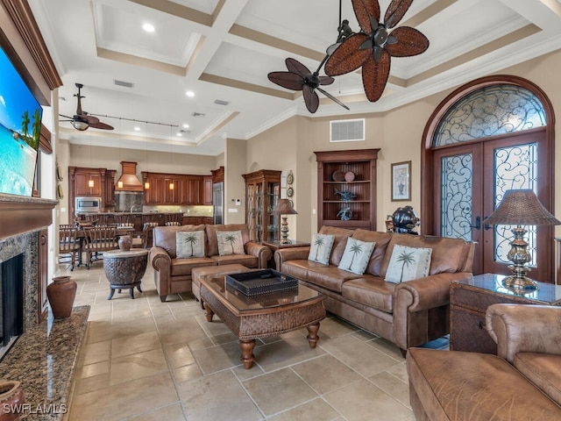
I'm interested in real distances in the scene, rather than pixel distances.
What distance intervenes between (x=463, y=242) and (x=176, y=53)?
455cm

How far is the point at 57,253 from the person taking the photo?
552cm

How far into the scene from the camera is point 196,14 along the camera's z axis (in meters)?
3.39

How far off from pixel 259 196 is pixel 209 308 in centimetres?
407

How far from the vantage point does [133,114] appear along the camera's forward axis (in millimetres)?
7375

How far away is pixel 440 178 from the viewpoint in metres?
5.04

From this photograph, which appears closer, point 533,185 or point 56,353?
point 56,353

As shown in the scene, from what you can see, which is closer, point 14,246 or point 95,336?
point 14,246

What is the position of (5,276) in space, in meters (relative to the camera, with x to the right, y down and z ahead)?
(-2.19, 0.53, 2.34)

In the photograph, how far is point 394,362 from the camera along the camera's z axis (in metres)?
2.40

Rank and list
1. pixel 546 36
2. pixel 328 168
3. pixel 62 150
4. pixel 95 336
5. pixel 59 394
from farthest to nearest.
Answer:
pixel 62 150, pixel 328 168, pixel 546 36, pixel 95 336, pixel 59 394

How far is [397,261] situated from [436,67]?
3.44 metres

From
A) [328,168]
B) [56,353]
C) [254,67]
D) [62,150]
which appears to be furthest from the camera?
[62,150]

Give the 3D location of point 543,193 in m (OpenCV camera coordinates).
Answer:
(3.32, -0.22, 3.70)

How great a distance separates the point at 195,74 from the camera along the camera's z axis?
4.66 m

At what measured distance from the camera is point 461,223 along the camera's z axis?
15.5 ft

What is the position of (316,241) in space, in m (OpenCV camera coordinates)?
(0.50, 0.44, 4.14)

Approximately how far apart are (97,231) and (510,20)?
7147mm

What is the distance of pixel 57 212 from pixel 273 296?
5.31 meters

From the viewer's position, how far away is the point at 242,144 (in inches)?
334

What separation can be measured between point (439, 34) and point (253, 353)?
4577mm

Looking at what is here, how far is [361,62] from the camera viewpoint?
2.44 m

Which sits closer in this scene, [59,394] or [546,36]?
[59,394]
